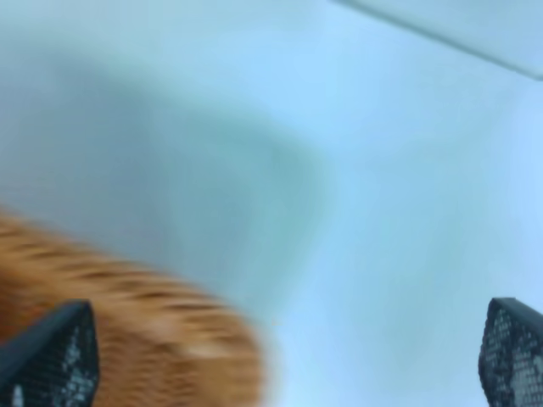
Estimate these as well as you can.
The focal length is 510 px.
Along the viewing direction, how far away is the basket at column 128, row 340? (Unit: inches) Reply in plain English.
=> I'd say 11.4 inches.
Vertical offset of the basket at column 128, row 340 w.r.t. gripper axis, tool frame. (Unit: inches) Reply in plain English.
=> It's 4.2 inches down.
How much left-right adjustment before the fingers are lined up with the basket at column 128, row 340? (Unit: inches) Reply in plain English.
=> That's 3.3 inches left.
